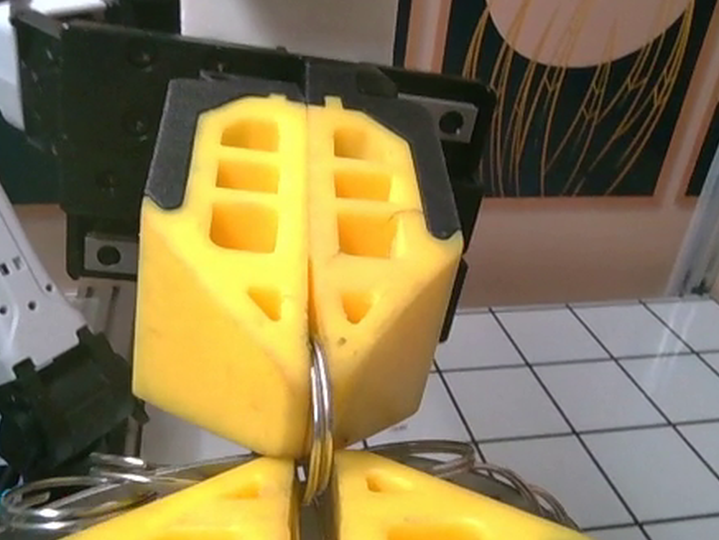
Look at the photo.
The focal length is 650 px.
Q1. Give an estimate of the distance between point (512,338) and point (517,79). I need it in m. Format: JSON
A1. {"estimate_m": 0.292}

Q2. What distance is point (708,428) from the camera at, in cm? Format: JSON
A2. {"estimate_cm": 65.5}

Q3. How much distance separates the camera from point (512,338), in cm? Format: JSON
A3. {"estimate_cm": 75.5}

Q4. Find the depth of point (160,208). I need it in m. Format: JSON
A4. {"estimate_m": 0.094}

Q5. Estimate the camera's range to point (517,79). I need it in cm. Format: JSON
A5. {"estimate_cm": 74.3}

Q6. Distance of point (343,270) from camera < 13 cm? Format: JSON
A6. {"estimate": true}

